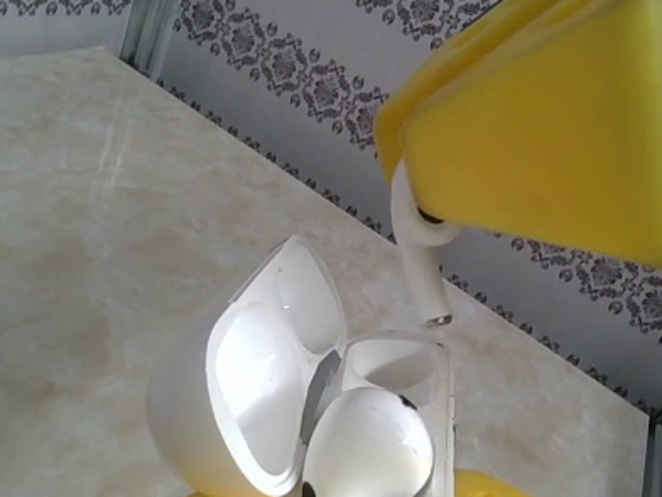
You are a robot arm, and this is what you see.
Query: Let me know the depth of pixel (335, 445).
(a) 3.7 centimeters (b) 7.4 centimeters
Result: b
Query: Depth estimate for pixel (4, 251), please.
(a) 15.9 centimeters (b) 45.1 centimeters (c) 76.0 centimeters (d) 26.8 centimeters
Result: b
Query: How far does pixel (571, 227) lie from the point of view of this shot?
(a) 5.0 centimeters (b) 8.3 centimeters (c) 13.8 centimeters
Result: b
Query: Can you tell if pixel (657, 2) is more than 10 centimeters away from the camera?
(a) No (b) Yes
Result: a
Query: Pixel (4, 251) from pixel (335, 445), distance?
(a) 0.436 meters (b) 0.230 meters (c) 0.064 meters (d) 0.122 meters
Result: a
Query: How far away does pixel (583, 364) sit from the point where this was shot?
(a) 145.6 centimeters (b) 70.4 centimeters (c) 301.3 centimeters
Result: b
